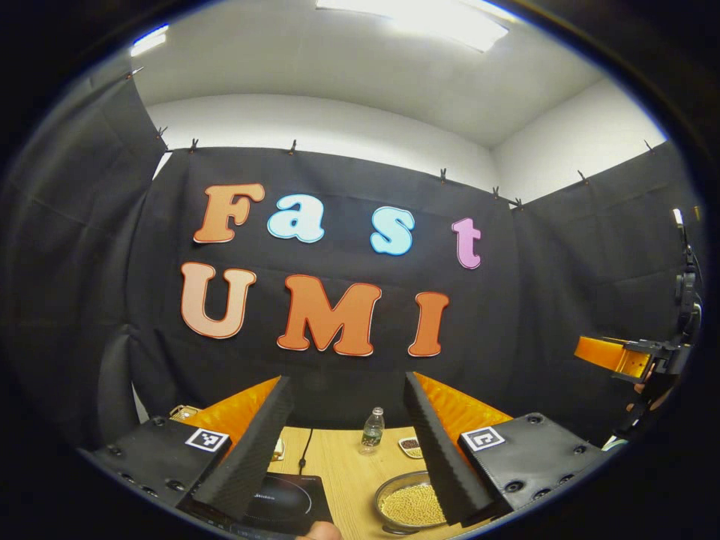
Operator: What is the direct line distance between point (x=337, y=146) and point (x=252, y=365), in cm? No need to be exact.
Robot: About 158 cm
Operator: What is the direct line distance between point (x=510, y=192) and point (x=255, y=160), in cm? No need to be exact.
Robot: About 193 cm
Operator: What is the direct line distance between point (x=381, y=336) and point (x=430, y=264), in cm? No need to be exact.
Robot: About 39 cm
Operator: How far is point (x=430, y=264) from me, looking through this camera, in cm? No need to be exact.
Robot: About 97 cm
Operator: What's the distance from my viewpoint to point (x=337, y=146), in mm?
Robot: About 1477 mm
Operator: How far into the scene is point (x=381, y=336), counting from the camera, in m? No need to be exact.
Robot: About 0.88 m
